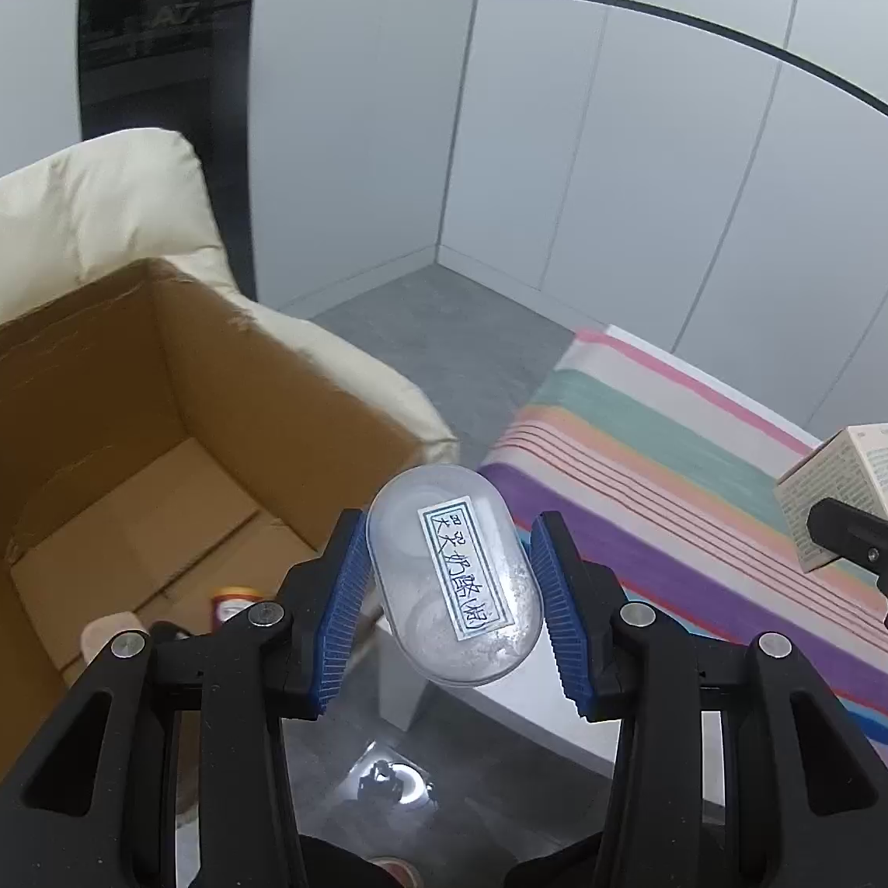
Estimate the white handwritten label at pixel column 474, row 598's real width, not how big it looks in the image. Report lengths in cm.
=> about 1.2 cm
